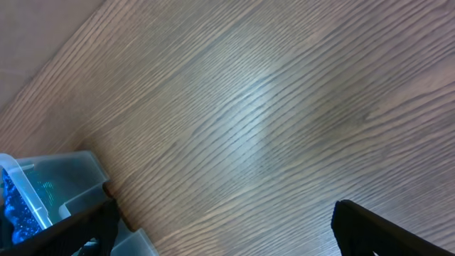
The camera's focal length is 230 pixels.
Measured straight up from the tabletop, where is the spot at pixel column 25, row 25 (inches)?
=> 2.4 in.
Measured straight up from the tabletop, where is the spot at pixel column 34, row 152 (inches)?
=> 0.0 in.
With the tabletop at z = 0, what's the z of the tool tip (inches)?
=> 9.9 in.
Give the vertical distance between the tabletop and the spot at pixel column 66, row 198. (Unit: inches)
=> 3.5 in.
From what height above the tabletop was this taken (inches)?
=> 13.3 in.
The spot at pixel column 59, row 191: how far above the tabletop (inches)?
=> 3.6 in.
